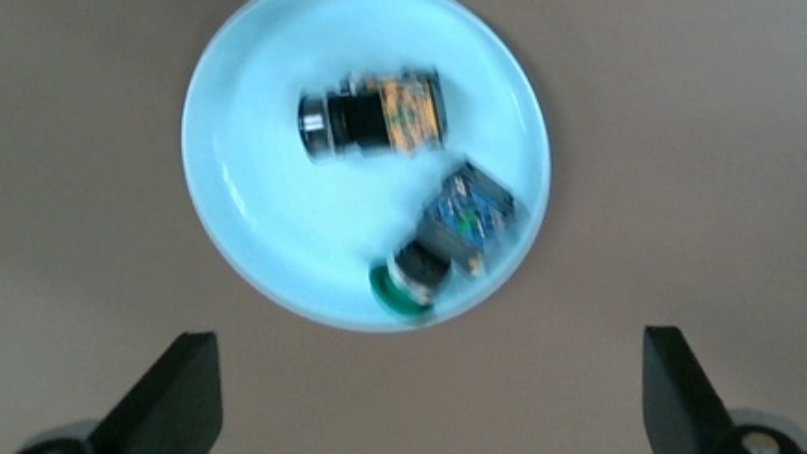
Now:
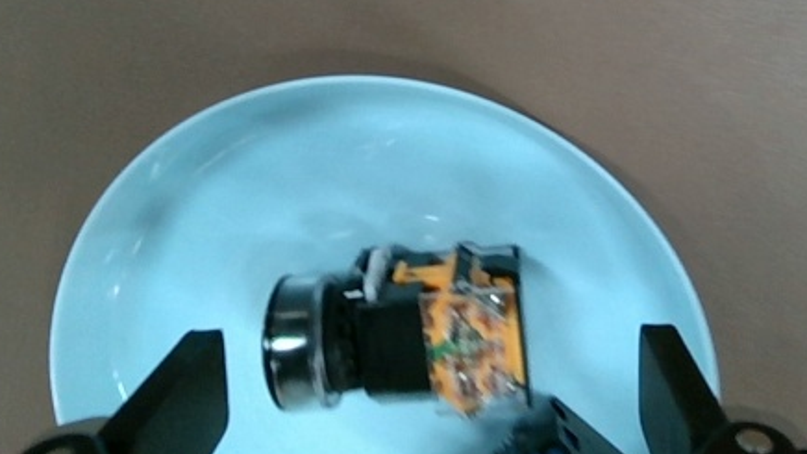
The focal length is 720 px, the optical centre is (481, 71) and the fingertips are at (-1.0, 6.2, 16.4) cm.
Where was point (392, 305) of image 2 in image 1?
[365, 97]
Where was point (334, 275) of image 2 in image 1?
[332, 86]
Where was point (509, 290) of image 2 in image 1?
[428, 86]
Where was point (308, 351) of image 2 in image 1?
[323, 128]
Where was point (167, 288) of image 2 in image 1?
[245, 102]
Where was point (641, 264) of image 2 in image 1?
[506, 78]
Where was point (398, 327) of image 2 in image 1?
[369, 109]
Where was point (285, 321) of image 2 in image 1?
[309, 113]
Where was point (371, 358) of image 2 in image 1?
[356, 126]
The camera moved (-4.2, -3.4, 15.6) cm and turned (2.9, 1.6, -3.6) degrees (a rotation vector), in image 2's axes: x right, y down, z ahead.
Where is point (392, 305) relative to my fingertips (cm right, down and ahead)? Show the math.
Match in image 1: (365, 97)
Lens distortion: small
Without the rotation = (365, 97) rotated by (-2.9, -1.6, 3.6) degrees = (341, 126)
Disparity in y = 126 - 305 = -179 px
Pixels from centre = 126 - 71 = 55 px
Depth = (focal length * move down - pixels from centre * move ahead) / disparity = (720 * (-3.4) - 55 * 15.6) / (-179) = (-2448 - 858) / (-179) = -3306 / (-179) = 18.5 cm
Right of the camera = (x - centre x) * depth / focal length = (392 - 481) * 18.5 / 720 = -2.3 cm
Down from the camera = (y - centre y) * depth / focal length = (305 - 71) * 18.5 / 720 = 6.0 cm
Offset = (right, down, depth) - fingertips = (-2.3, 6.0, 18.5) - (-1.0, 6.2, 16.4) = (-1.3, -0.2, 2.1) cm
Between the fingers? no
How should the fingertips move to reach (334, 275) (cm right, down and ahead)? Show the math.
Match in image 1: (332, 86)
Lens distortion: small
Without the rotation = (332, 86) rotated by (-2.9, -1.6, 3.6) degrees = (309, 113)
Disparity in y = 113 - 275 = -162 px
Pixels from centre = 113 - 71 = 42 px
Depth = (focal length * move down - pixels from centre * move ahead) / disparity = (720 * (-3.4) - 42 * 15.6) / (-162) = (-2448 - 655.2) / (-162) = -3103.2 / (-162) = 19.2 cm
Right of the camera = (x - centre x) * depth / focal length = (334 - 481) * 19.2 / 720 = -3.9 cm
Down from the camera = (y - centre y) * depth / focal length = (275 - 71) * 19.2 / 720 = 5.4 cm
Offset = (right, down, depth) - fingertips = (-3.9, 5.4, 19.2) - (-1.0, 6.2, 16.4) = (-2.9, -0.8, 2.8) cm
Between the fingers? no
